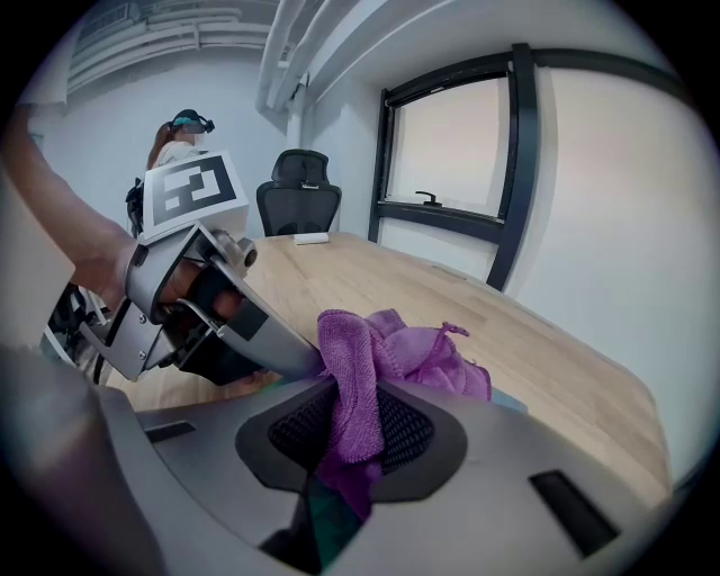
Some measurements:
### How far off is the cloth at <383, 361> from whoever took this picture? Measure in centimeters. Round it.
That's 10 cm.

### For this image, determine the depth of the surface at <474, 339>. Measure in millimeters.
Roughly 214 mm from the viewpoint.

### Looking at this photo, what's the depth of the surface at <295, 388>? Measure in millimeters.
Roughly 83 mm.

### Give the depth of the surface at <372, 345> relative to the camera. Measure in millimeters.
Its depth is about 107 mm.

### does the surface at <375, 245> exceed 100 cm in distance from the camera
no

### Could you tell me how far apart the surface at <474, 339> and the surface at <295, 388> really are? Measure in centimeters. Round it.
approx 24 cm

